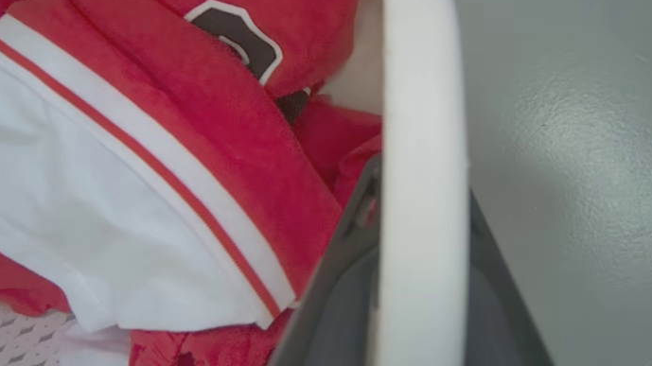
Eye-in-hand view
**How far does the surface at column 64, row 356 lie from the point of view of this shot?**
225 millimetres

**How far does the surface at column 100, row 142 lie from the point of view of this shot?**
162 millimetres

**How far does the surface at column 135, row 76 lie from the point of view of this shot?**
165 millimetres

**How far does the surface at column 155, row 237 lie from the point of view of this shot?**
164 millimetres

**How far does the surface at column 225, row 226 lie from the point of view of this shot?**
161 millimetres

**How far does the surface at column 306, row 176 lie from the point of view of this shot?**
175 millimetres

